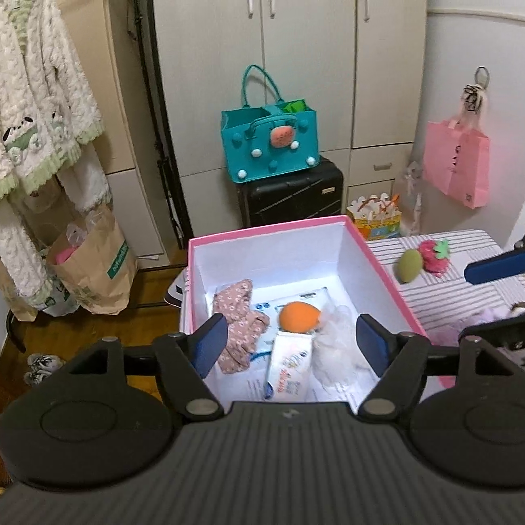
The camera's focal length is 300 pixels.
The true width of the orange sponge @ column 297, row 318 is 0.045 m.
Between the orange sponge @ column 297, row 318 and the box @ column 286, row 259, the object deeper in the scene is the box.
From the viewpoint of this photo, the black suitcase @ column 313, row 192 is 0.965 m away.
